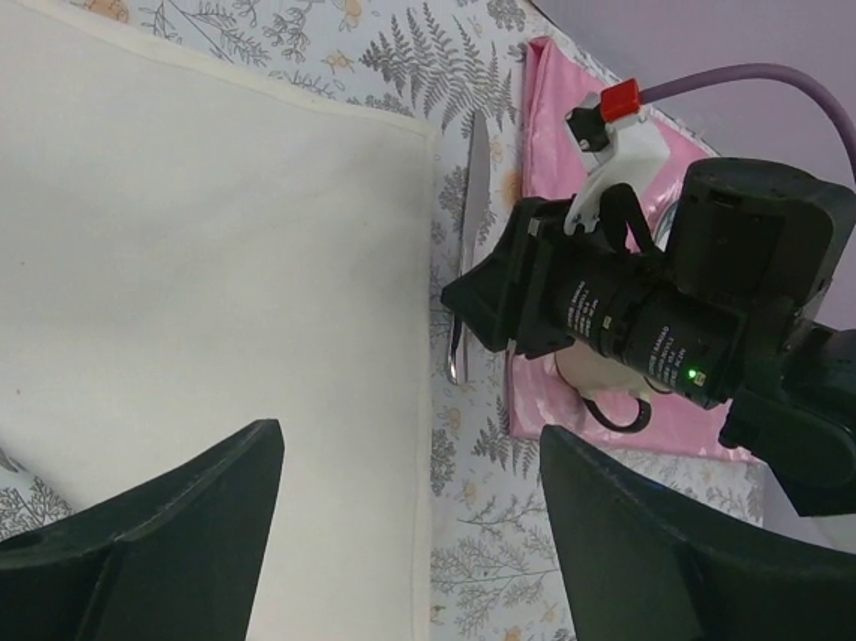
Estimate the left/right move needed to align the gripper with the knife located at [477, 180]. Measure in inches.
Looks like 2 in right.
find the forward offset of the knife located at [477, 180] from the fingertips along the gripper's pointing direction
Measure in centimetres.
Approximately 33 cm.
